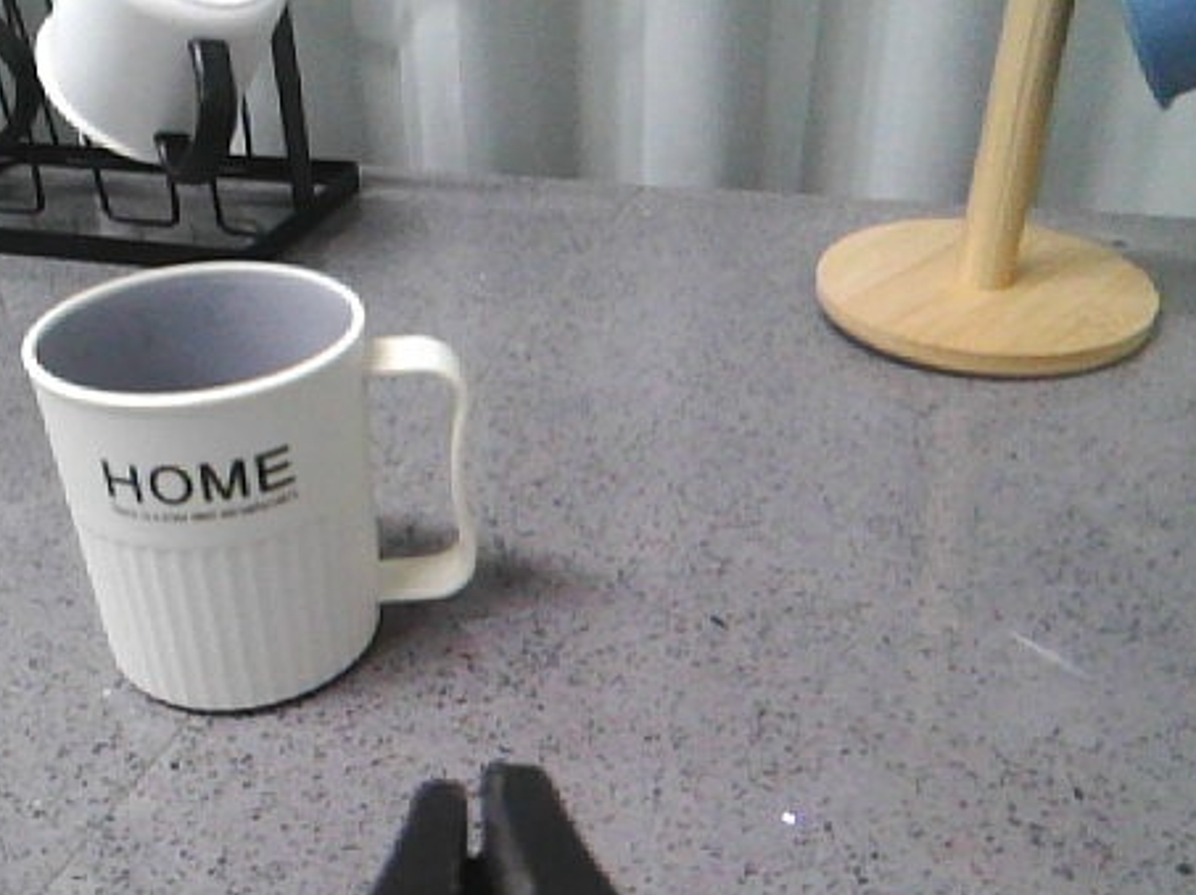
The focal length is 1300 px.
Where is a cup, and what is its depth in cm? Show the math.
Location: (146, 349)
Edge pixels: (212, 265), (335, 674)
Size in the image = sqrt((335 - 212)^2 + (674 - 265)^2) = 427 px
Physical size: about 11.5 cm
Depth = focal length * physical size / size in the image = 1300 * 11.5 / 427 = 35.0 cm
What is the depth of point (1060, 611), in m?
0.361
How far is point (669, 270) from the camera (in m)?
0.582
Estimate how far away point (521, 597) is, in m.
0.381
